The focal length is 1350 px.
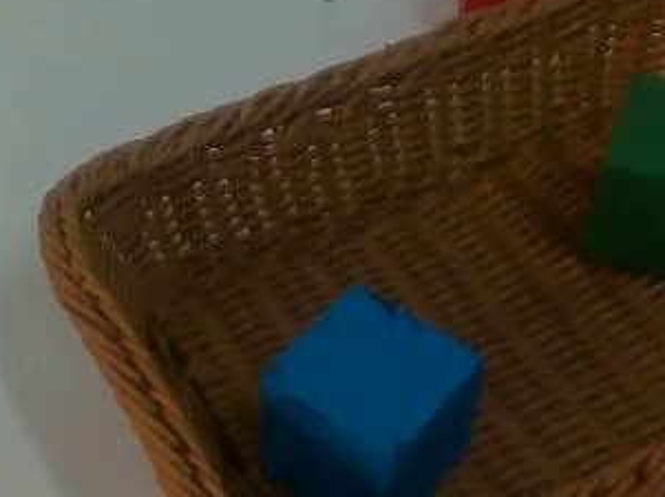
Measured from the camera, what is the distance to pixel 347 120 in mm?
496

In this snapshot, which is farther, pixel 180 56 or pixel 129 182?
pixel 180 56

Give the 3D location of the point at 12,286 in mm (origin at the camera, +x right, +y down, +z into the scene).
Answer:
(-120, 14, 502)

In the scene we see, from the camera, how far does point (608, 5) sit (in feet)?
1.773

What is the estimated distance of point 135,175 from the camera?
1.503ft

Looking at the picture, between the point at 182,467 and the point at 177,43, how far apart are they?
0.885 feet

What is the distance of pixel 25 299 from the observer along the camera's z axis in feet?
1.633

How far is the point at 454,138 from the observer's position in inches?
20.79

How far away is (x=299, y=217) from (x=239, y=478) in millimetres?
110

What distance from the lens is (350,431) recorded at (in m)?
0.395

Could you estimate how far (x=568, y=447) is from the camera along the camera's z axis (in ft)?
1.502

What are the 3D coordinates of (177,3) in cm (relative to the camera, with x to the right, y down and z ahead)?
(-7.1, -11.3, 62.0)

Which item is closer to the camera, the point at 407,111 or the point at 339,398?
the point at 339,398

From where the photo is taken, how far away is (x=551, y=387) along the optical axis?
1.555 ft

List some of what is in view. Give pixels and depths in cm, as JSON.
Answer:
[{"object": "basket", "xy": [122, 314], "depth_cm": 41.4}, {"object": "blue cube", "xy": [370, 407], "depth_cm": 40.0}]

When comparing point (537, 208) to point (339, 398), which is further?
point (537, 208)

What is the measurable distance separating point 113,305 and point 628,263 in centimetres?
19.5

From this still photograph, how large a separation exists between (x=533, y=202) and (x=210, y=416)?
0.158m
